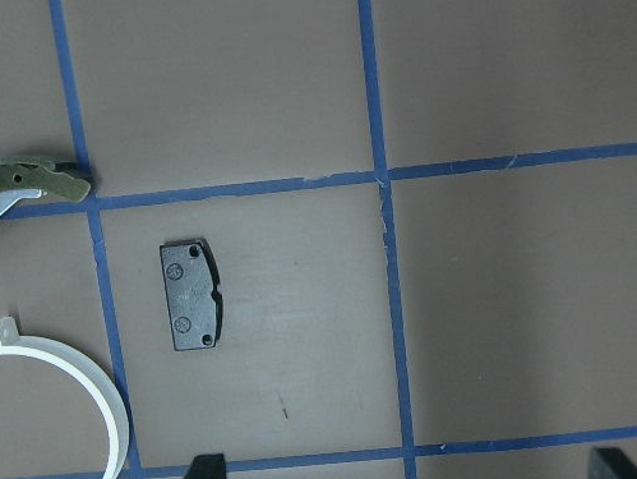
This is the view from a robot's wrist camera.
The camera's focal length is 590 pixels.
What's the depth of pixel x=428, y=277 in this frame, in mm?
481 millimeters.
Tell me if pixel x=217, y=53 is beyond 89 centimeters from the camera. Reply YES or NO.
NO.
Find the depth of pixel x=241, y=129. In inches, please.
18.8 inches.
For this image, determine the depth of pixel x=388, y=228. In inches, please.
18.8 inches.
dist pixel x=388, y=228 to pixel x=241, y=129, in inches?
5.5 inches.
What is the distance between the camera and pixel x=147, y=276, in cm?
50.1 centimeters.
